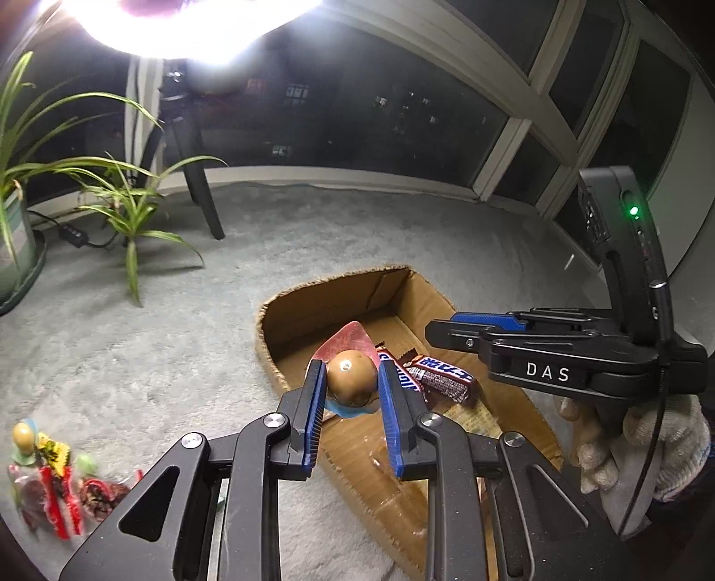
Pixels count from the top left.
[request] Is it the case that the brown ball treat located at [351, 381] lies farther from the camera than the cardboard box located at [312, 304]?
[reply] no
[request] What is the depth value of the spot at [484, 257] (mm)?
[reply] The camera sees the spot at [484, 257] at a depth of 503 millimetres.
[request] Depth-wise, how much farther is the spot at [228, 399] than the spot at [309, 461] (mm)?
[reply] The range offset of the spot at [228, 399] beyond the spot at [309, 461] is 122 millimetres.
